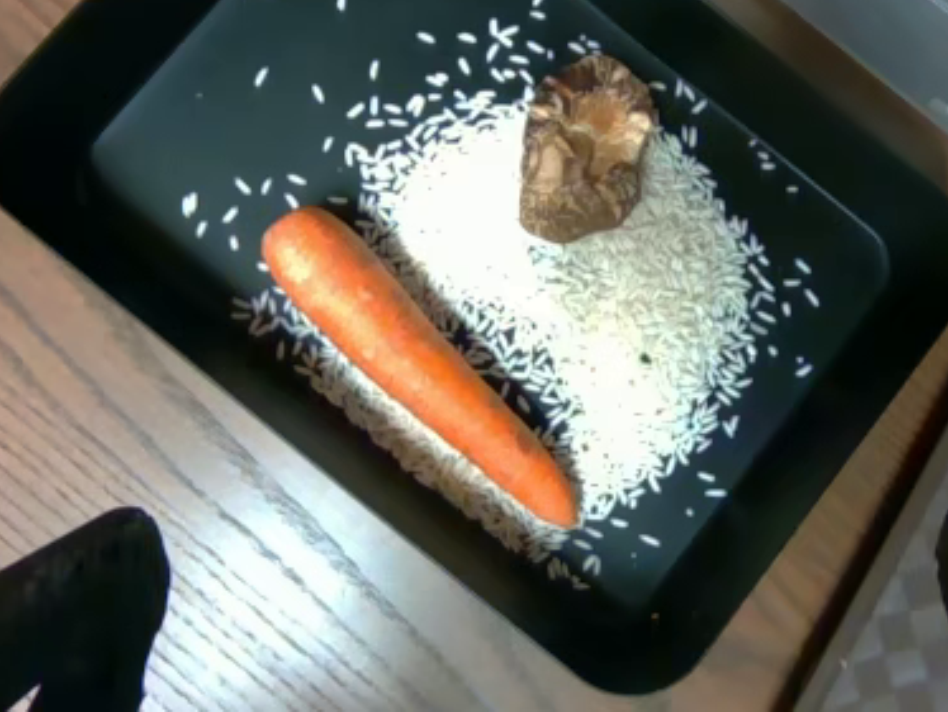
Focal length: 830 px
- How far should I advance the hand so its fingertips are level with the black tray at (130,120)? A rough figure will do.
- 8 in
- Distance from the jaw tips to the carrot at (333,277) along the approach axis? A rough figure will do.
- 6 in
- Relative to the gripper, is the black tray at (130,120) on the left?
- Yes
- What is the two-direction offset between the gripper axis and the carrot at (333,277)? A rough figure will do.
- 3 in to the left, 2 in down
